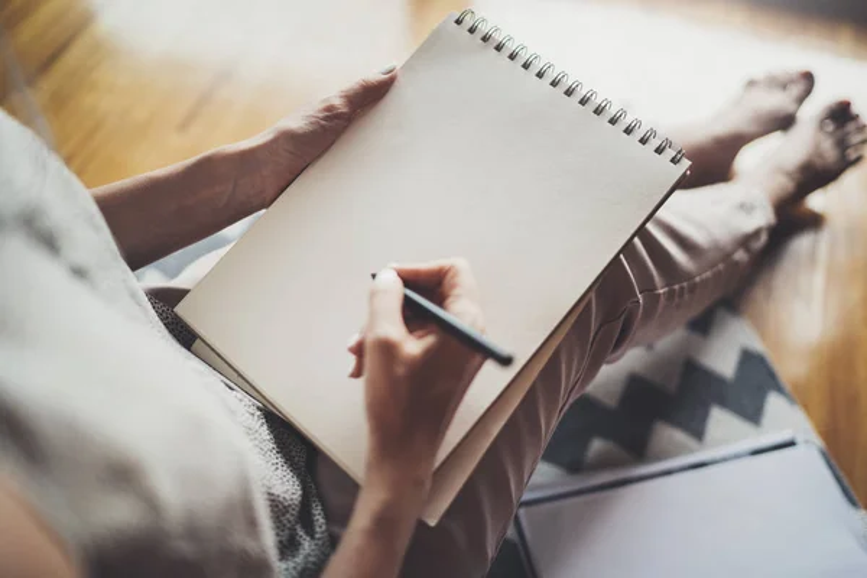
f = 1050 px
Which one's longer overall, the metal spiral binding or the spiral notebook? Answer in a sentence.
The spiral notebook is larger.

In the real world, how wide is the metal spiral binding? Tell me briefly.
Around 0.4 in across.

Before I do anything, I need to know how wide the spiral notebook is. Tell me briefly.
Best guess: 7.7 in.

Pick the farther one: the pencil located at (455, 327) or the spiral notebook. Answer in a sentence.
It's the spiral notebook.

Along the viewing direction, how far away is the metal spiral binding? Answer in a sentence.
The camera is 27.4 in from the metal spiral binding.

